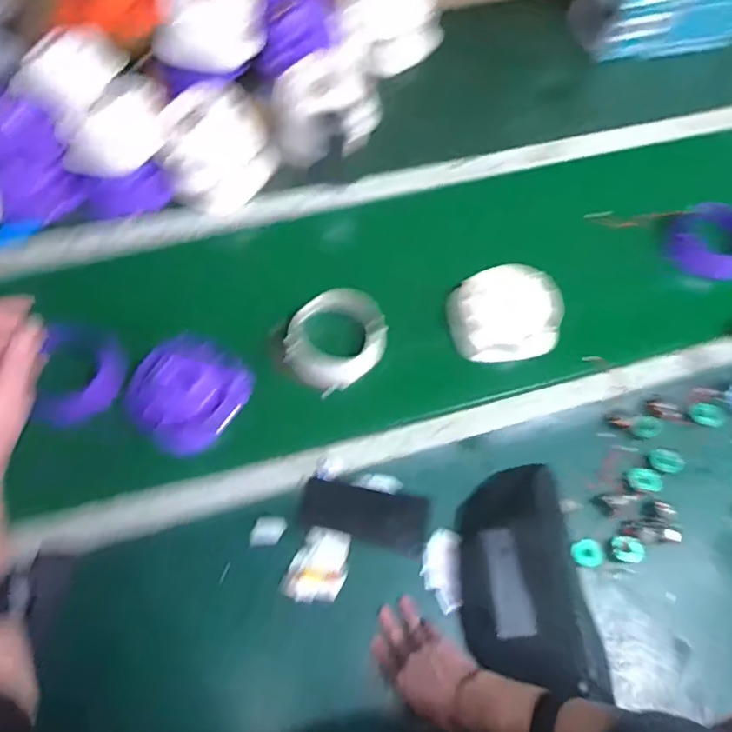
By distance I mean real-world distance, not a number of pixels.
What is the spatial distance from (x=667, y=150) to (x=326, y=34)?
683mm

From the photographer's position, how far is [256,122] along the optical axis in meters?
0.836

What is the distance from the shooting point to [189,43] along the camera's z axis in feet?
2.764

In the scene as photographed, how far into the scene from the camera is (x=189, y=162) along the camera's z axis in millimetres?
803

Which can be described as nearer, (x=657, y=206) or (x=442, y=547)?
(x=442, y=547)

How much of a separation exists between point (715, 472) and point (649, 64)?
0.802m

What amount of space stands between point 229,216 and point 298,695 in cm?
69.2

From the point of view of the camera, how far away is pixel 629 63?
1.066 meters

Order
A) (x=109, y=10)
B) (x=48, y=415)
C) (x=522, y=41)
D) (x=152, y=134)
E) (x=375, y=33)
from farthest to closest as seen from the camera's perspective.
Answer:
(x=109, y=10) > (x=522, y=41) > (x=375, y=33) > (x=152, y=134) > (x=48, y=415)

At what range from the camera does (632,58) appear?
1.057 meters

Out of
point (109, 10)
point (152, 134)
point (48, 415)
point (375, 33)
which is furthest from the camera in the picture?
point (109, 10)

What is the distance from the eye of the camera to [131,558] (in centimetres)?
63.7

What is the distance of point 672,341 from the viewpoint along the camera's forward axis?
1.165 meters

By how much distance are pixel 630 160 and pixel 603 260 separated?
0.202 metres

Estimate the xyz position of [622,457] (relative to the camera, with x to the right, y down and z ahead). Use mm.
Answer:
(343, 122, 728)

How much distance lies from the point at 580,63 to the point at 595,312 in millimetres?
500

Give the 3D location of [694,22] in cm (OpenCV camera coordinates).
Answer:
(60.2, -63.1, 100.2)

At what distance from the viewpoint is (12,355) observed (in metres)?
0.419

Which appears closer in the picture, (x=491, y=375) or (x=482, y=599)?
(x=482, y=599)

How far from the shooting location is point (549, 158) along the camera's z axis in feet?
3.250

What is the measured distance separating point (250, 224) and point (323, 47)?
312mm

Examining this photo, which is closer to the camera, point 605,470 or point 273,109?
point 605,470

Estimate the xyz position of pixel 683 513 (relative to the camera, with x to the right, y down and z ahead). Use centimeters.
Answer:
(44.2, 20.5, 76.0)
